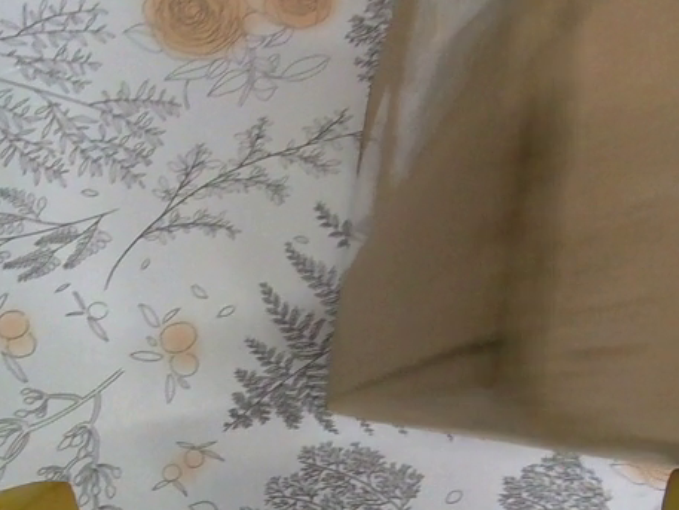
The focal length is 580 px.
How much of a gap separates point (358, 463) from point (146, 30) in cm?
18.6

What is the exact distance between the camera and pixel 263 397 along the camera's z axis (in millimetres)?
210

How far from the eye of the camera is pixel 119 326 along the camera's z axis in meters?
0.211

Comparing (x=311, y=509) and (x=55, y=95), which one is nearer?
(x=311, y=509)

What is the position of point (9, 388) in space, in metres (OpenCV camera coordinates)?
(-0.116, 0.047, 0.203)

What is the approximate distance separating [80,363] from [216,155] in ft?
0.300

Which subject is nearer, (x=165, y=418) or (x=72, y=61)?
(x=165, y=418)

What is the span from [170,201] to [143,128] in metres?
0.031

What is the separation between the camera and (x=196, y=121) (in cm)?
22.9

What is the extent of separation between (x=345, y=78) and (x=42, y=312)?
0.479 ft

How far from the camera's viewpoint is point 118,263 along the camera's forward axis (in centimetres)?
21.5

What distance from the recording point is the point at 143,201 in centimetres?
22.1

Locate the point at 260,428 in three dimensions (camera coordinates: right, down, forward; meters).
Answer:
(-0.029, 0.063, 0.208)

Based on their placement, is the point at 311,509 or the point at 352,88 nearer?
the point at 311,509

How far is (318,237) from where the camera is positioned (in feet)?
0.736

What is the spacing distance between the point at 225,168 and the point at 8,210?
80 mm

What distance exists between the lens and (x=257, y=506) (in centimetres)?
20.3

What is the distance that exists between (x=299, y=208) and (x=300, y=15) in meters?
0.081

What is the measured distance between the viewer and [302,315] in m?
0.218

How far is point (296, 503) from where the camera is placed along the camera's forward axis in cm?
20.4

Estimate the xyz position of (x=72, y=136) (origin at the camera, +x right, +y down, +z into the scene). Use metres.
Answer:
(-0.101, -0.045, 0.223)
